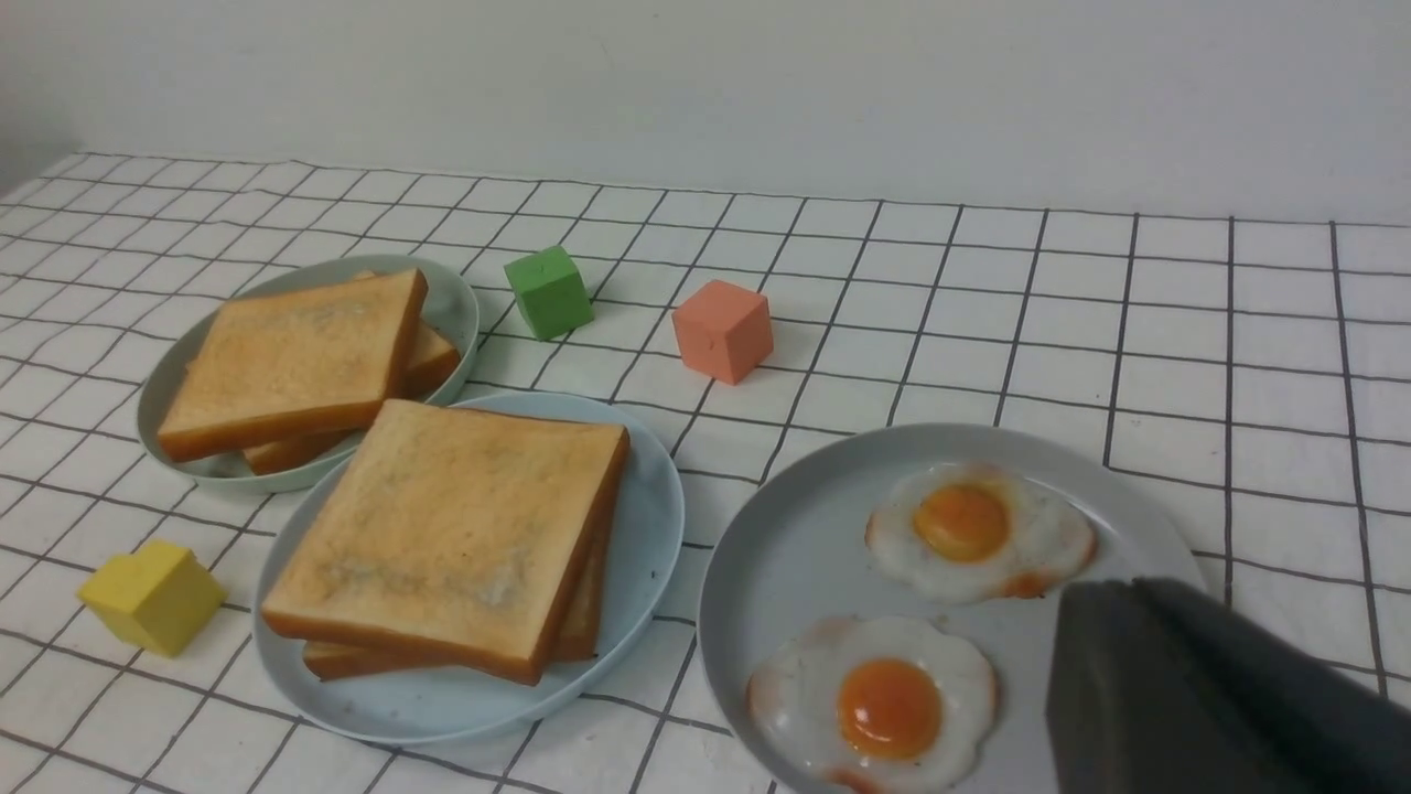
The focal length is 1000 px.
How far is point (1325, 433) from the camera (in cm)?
42.9
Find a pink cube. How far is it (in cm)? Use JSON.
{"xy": [722, 315], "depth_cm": 50.1}
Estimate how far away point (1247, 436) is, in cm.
43.6
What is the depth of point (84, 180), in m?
0.852
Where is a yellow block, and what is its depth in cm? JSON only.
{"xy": [154, 593], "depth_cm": 42.9}
